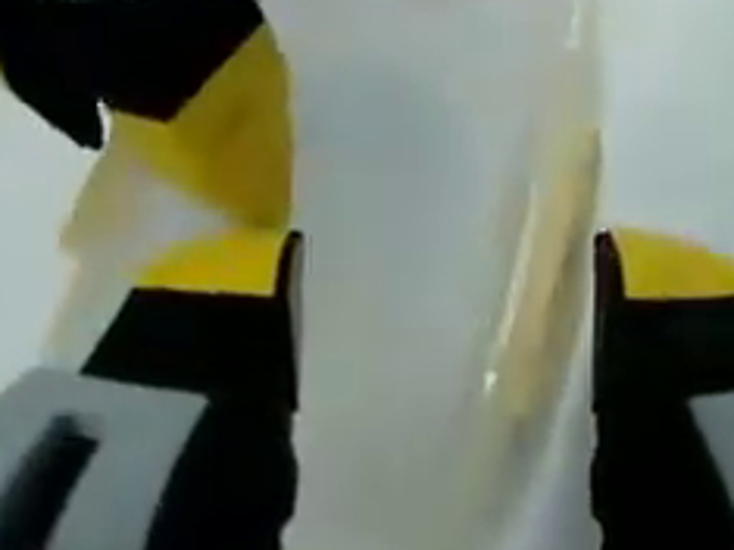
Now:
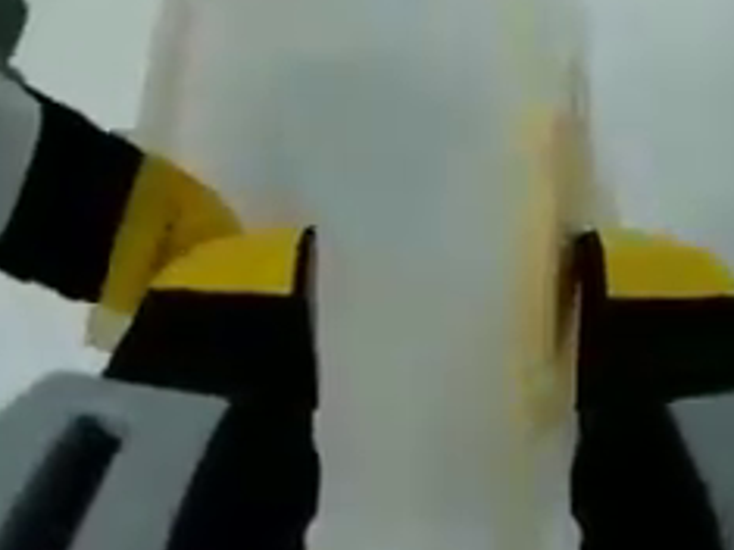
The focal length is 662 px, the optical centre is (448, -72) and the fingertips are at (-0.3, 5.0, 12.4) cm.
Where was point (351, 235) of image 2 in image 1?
[340, 243]
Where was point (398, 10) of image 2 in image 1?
[454, 29]
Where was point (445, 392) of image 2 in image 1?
[411, 405]
